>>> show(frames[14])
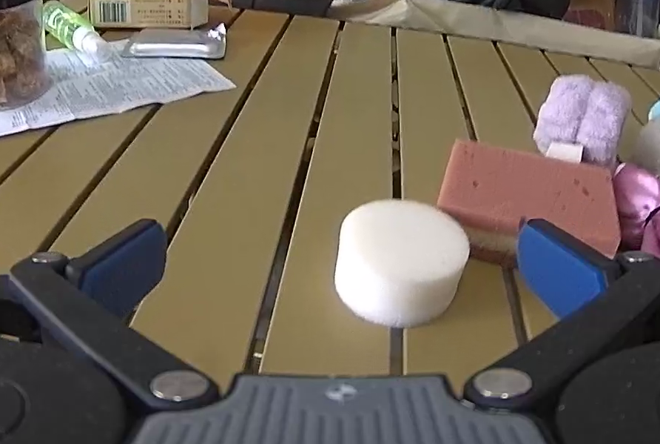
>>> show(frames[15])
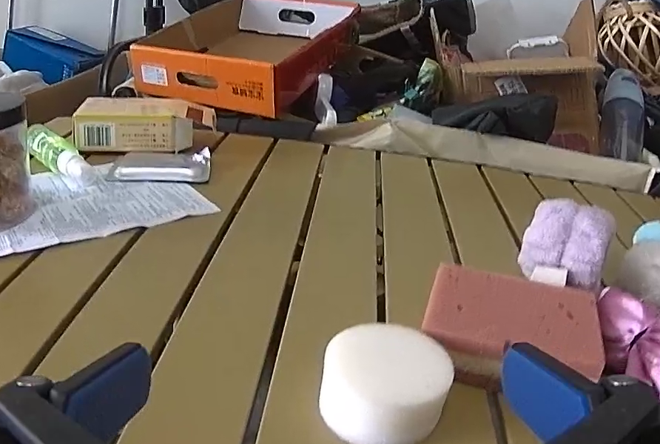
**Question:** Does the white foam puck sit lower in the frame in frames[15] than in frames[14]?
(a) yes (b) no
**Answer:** (a)

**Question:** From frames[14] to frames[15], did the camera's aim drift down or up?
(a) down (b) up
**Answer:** (b)

